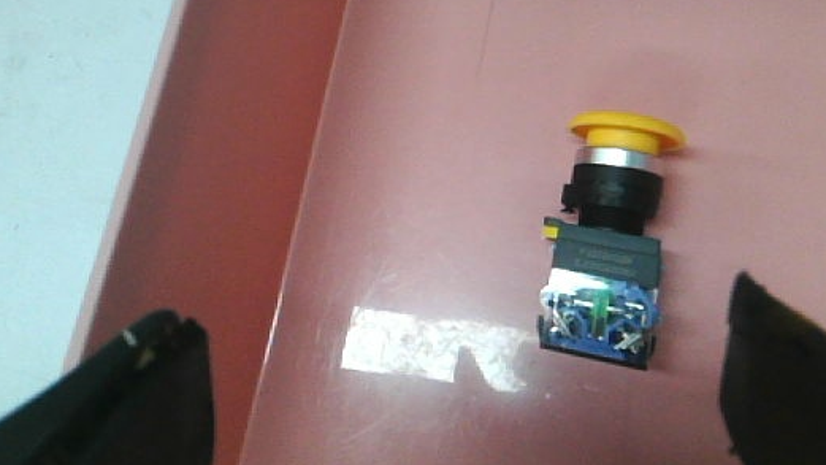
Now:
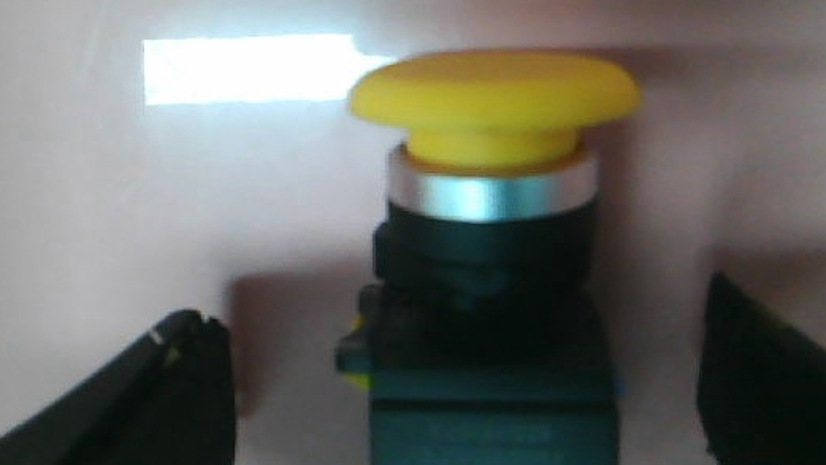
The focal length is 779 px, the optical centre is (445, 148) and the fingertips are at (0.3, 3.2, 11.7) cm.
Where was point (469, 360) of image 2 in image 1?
[601, 227]
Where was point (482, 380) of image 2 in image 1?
[606, 234]
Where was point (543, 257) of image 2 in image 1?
[639, 187]
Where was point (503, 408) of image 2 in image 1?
[613, 247]
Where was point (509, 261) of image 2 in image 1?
[627, 183]
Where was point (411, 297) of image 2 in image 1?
[578, 204]
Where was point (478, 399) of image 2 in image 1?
[602, 242]
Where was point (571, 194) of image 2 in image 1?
[655, 168]
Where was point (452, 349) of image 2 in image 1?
[594, 224]
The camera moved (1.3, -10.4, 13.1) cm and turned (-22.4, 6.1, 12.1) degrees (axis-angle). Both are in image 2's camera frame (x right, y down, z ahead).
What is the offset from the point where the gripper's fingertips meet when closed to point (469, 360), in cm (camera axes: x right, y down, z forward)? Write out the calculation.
Same point in image 1: (601, 227)
Lens distortion: small
With the camera's turn undone = (601, 227) rotated by (22.4, -6.1, -12.1) degrees = (501, -109)
Parallax in y = -109 - 360 = -469 px
Pixels from centre = -109 - 148 = -257 px
Depth = (focal length × move down - pixels from centre × move ahead) / parallax = (779 × (-10.4) - (-257) × 13.1) / (-469) = (-8101.6 - (-3366.7)) / (-469) = -4734.9 / (-469) = 10.1 cm
Right of the camera = (x - centre x) × depth / focal length = (469 - 445) × 10.1 / 779 = 0.3 cm
Down from the camera = (y - centre y) × depth / focal length = (360 - 148) × 10.1 / 779 = 2.7 cm
From the fingertips = (right, down, depth) - fingertips = (0.3, 2.7, 10.1) - (0.3, 3.2, 11.7) = (0.0, -0.5, -1.6) cm
Between the fingers? yes
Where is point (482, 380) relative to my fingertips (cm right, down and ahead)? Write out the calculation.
Same point in image 1: (606, 234)
Lens distortion: small
With the camera's turn undone = (606, 234) rotated by (22.4, -6.1, -12.1) degrees = (507, -102)
Parallax in y = -102 - 380 = -482 px
Pixels from centre = -102 - 148 = -250 px
Depth = (focal length × move down - pixels from centre × move ahead) / parallax = (779 × (-10.4) - (-250) × 13.1) / (-482) = (-8101.6 - (-3275)) / (-482) = -4826.6 / (-482) = 10.0 cm
Right of the camera = (x - centre x) × depth / focal length = (482 - 445) × 10.0 / 779 = 0.5 cm
Down from the camera = (y - centre y) × depth / focal length = (380 - 148) × 10.0 / 779 = 3.0 cm
From the fingertips = (right, down, depth) - fingertips = (0.5, 3.0, 10.0) - (0.3, 3.2, 11.7) = (0.2, -0.2, -1.7) cm
Between the fingers? yes
